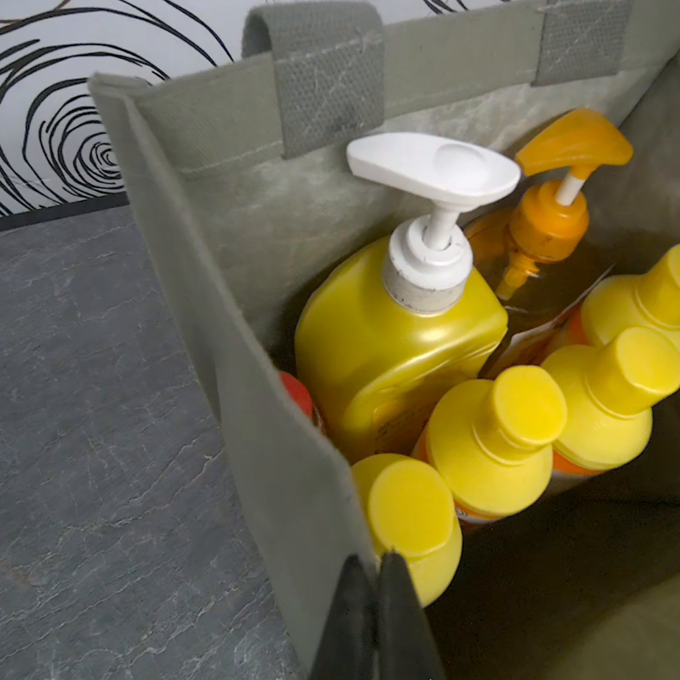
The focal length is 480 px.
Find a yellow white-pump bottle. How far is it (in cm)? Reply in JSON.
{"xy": [403, 321], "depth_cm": 20.5}
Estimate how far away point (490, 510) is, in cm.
19.3
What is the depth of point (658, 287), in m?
0.211
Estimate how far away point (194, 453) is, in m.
0.380
